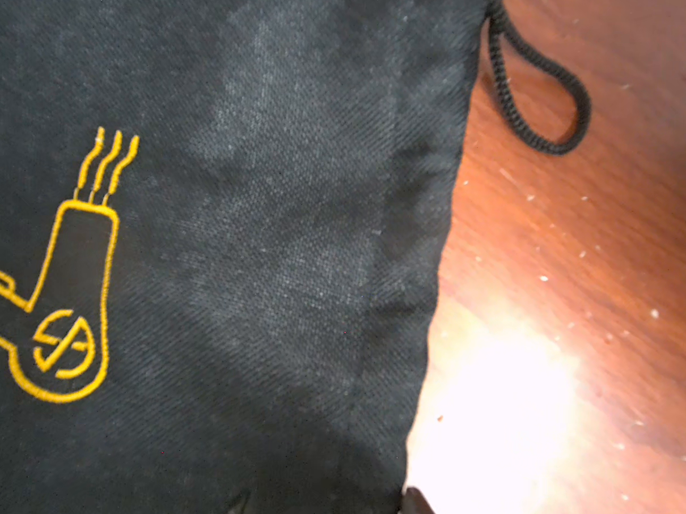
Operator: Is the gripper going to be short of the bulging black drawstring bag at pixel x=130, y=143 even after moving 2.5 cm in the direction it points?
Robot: Yes
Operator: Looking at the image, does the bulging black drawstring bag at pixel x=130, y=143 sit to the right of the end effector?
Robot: No
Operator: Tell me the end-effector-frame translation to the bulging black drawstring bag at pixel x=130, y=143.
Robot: 5.5 cm left; 7.3 cm up; 4.8 cm forward
